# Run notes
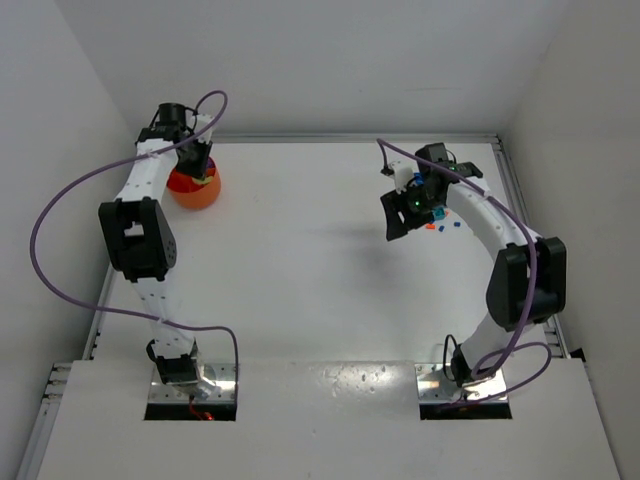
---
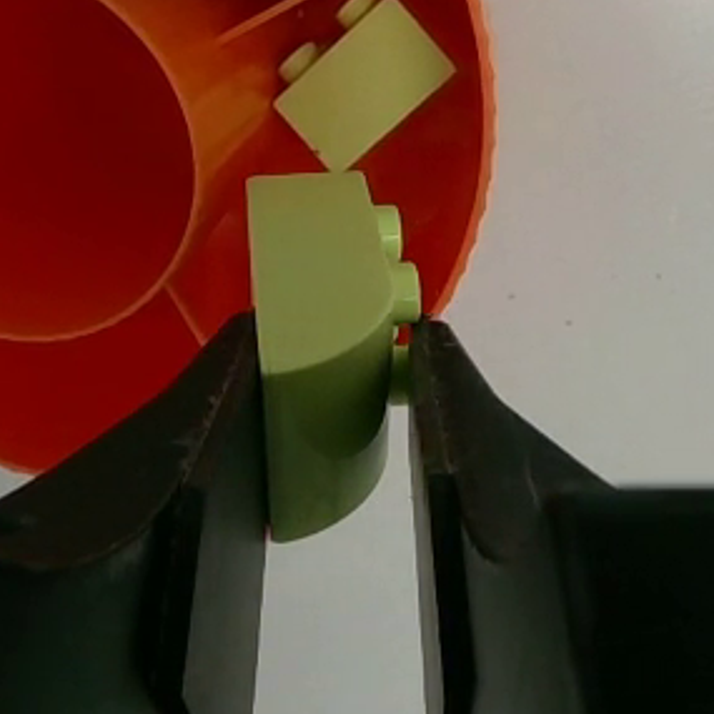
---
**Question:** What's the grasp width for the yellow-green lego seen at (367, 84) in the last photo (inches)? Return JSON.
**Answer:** {"answer_in": 0.8}

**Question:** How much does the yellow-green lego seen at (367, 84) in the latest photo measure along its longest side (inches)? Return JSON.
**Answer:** {"answer_in": 1.2}

